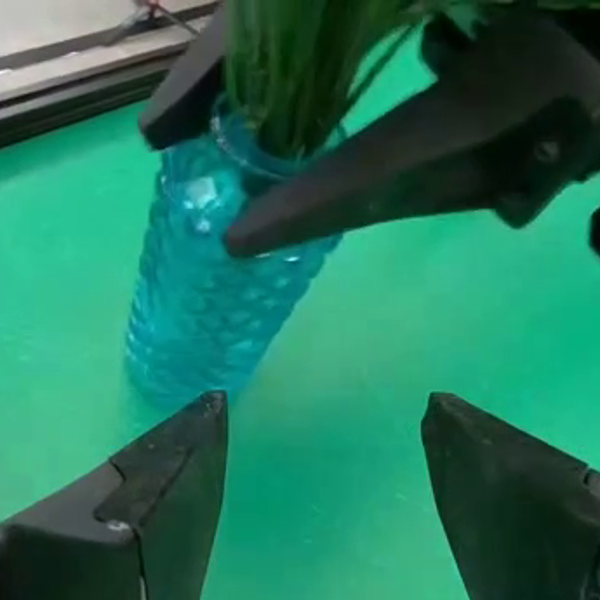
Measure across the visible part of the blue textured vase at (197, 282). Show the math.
Actual span ≈ 5.0 cm
Opposite edges: (143, 247), (275, 333)
Span in the image = √((275 - 143)² + (333 - 247)²) = 158 px
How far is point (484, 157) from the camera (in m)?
0.118
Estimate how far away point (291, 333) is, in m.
0.265
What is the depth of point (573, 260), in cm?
35.7
